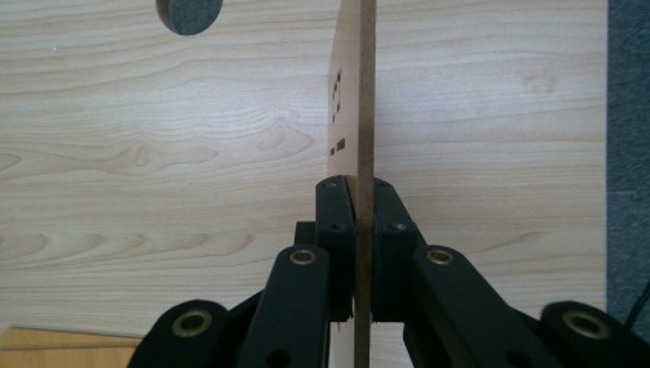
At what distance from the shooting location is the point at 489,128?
197 mm

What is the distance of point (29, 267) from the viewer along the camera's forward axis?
0.259 m

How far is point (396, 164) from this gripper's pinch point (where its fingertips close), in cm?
10.2

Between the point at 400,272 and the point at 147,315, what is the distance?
23.5 cm

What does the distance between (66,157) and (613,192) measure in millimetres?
1025

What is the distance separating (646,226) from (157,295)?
3.352 ft

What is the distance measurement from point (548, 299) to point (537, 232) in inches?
1.62

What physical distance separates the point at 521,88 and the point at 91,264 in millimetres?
318

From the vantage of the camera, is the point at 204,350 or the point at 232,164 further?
the point at 232,164

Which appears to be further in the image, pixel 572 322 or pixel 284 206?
pixel 284 206

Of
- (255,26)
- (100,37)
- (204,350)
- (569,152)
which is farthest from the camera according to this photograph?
(100,37)

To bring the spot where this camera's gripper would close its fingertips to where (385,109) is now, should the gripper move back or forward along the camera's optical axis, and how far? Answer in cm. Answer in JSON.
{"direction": "forward", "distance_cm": 9.3}

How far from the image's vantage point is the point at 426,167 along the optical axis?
8.02 inches

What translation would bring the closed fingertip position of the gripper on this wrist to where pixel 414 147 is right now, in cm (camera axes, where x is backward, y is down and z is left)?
(-9.2, -2.8, -4.6)

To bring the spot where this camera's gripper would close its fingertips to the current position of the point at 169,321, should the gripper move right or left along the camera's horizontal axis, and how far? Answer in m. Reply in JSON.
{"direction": "left", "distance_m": 0.035}

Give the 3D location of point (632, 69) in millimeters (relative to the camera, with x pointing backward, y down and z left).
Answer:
(-755, -259, -701)

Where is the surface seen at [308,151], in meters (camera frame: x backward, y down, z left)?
(-0.216, -0.021, 0.010)

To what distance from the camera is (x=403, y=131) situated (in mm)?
205

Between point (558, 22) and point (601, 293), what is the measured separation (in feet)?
0.517

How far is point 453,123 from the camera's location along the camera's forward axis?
20.0 centimetres

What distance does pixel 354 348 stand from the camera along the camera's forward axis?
7.8cm

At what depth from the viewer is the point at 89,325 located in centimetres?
25.2

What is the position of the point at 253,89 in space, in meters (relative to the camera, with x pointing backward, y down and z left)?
(-0.220, -0.062, 0.047)

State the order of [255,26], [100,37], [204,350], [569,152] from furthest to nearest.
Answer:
[100,37], [255,26], [569,152], [204,350]

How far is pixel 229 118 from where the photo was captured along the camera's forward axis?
0.224 metres

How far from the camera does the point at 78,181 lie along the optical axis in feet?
0.810
